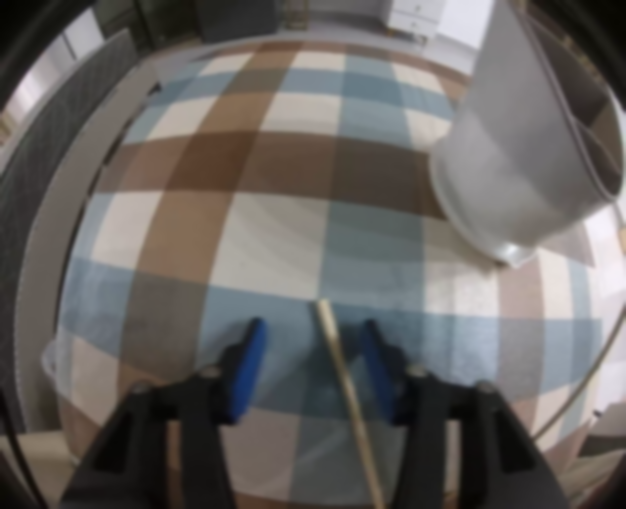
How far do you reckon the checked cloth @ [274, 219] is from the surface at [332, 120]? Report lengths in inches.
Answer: 4.2 inches.
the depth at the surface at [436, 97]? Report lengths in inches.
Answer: 7.8 inches.
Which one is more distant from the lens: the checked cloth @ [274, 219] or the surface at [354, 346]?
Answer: The checked cloth @ [274, 219].
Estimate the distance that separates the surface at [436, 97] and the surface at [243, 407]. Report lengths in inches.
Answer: 12.6 inches.
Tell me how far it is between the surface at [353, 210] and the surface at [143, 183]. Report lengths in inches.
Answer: 6.7 inches.
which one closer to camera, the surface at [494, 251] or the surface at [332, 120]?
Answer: The surface at [494, 251].
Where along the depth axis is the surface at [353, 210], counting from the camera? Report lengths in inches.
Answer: 5.8 inches.
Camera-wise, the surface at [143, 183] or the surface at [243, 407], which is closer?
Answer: The surface at [243, 407].
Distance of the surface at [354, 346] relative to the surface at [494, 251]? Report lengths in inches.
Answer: 4.2 inches.
